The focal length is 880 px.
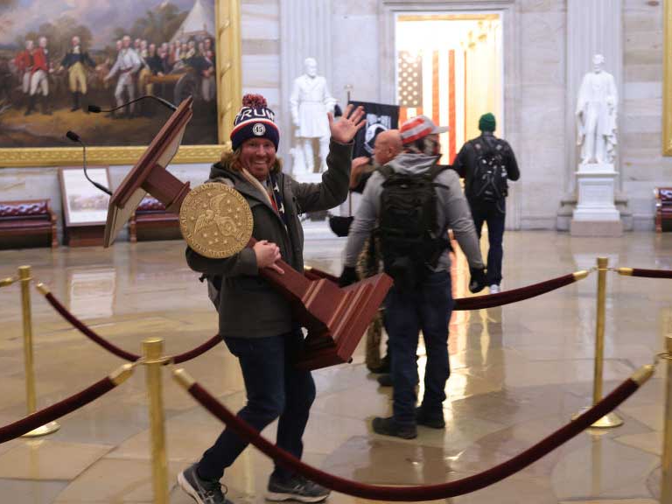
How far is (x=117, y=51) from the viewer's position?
16.4m

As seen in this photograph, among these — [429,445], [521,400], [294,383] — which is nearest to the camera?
[294,383]

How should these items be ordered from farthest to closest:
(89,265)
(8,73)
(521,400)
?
(8,73), (89,265), (521,400)

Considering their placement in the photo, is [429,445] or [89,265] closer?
[429,445]

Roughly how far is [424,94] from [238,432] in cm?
2018

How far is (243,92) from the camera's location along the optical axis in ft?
55.6

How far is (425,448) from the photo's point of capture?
15.4 feet

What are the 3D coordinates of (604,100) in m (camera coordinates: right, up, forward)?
(4.79, 2.71, 15.84)

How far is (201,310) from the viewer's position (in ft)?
28.9

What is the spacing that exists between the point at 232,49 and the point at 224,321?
13.6 metres

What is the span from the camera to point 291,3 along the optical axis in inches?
655

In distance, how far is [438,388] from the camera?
5.00 meters

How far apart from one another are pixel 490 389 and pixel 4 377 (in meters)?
3.48

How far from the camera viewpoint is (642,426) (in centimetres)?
499

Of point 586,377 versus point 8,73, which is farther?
point 8,73

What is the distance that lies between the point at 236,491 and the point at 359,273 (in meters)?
1.57

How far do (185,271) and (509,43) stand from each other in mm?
8729

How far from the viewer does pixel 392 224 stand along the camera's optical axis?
4.80 m

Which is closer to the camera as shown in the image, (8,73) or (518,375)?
(518,375)

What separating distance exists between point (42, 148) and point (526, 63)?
9.29 m

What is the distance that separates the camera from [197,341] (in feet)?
24.2

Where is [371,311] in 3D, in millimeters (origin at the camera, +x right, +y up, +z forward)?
(147, -248, 3658)

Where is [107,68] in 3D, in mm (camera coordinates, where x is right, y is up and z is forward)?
(-4271, 3422, 16375)
